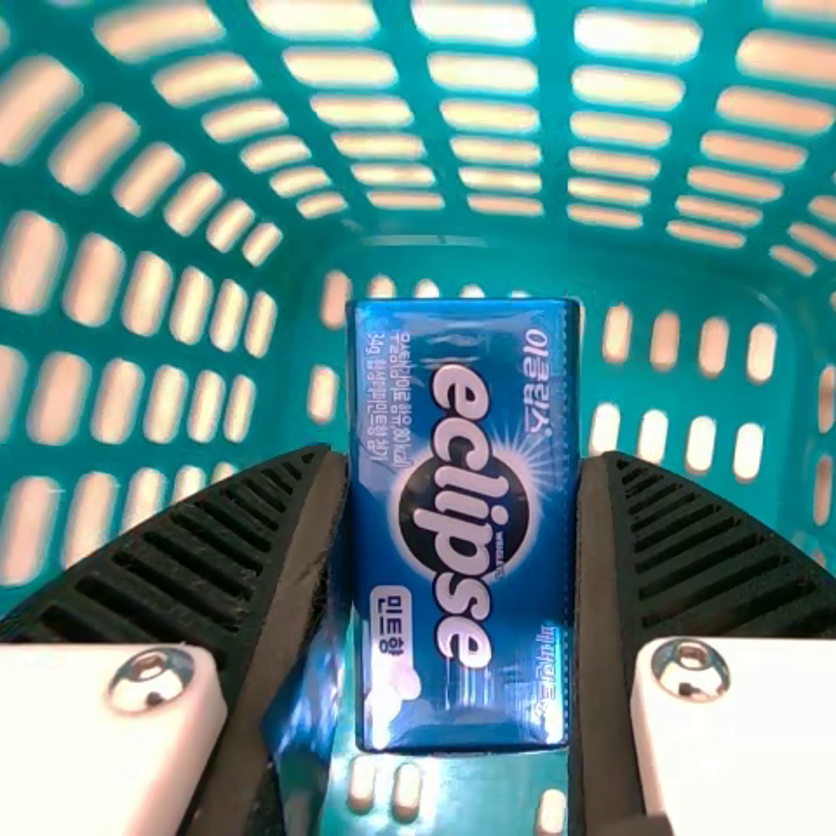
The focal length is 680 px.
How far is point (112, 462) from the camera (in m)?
0.189
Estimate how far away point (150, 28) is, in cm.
14.5
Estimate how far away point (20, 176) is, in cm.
14.8
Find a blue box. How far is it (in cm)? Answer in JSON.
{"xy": [464, 387], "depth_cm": 11.1}
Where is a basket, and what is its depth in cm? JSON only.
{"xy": [796, 204], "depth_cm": 19.2}
